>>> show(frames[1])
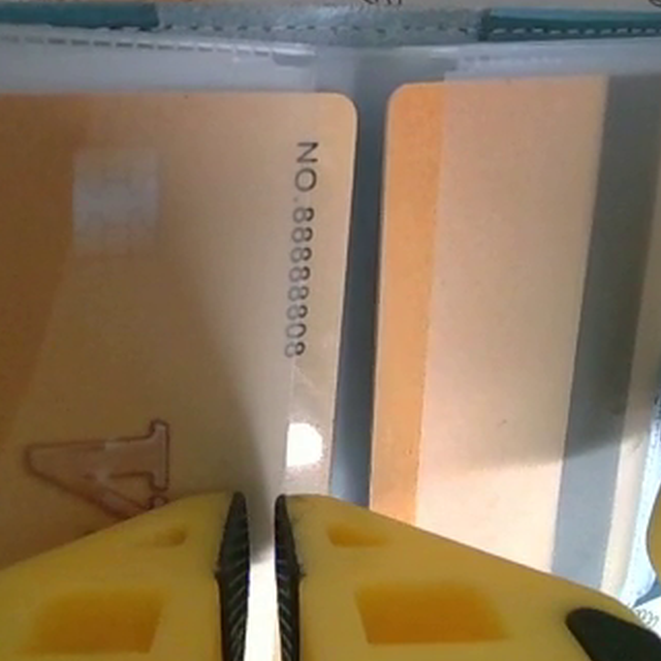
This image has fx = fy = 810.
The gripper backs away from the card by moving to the right.
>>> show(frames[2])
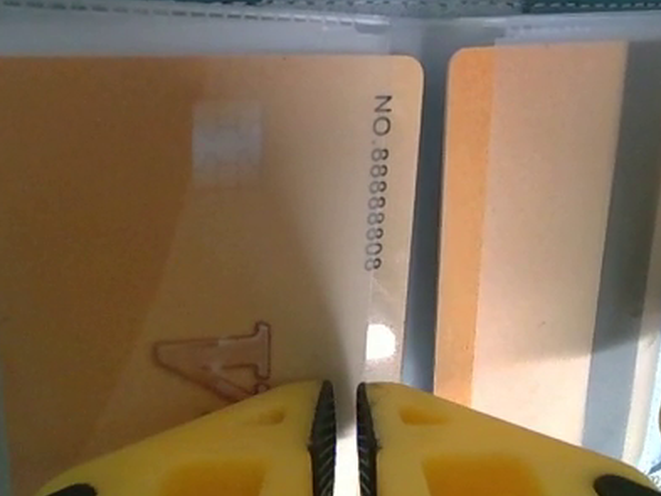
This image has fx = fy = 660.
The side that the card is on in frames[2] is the left.
